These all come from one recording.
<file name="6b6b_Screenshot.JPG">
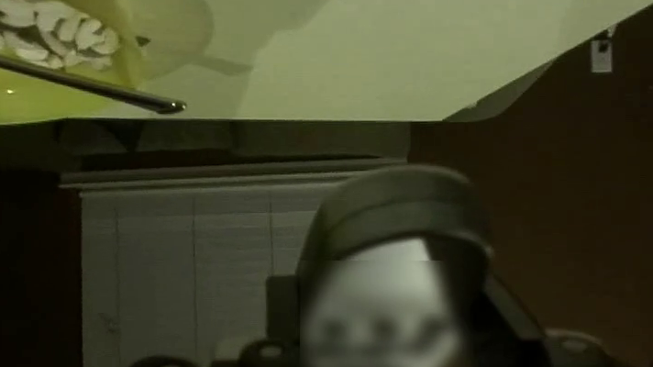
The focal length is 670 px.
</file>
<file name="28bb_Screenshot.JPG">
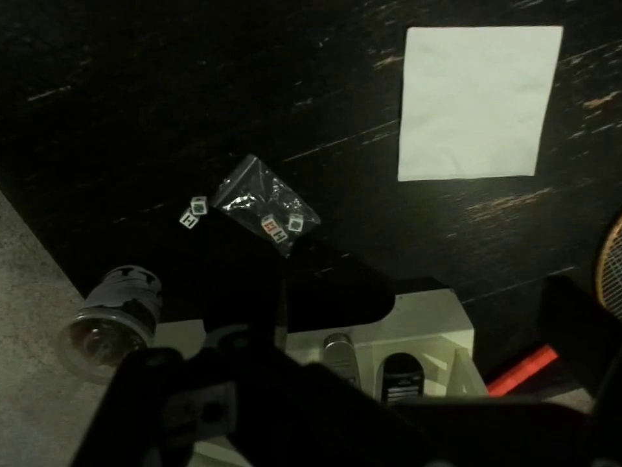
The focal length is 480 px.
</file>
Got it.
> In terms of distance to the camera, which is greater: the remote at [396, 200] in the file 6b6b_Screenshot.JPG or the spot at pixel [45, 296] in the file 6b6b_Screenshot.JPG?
The spot at pixel [45, 296] in the file 6b6b_Screenshot.JPG.
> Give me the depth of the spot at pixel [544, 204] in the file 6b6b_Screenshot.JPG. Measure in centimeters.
247 cm.
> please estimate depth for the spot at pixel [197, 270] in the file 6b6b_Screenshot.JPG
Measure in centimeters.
226 cm.
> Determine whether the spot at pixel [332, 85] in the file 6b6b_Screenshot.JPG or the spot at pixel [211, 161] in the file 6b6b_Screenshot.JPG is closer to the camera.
The spot at pixel [332, 85] in the file 6b6b_Screenshot.JPG.
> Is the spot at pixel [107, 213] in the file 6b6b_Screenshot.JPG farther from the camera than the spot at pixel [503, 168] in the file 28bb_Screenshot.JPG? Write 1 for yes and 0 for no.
1
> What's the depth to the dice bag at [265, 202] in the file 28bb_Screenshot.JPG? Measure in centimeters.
56 cm.
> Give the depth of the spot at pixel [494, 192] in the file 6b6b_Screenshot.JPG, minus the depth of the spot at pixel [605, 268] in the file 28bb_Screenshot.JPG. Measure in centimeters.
185 cm.
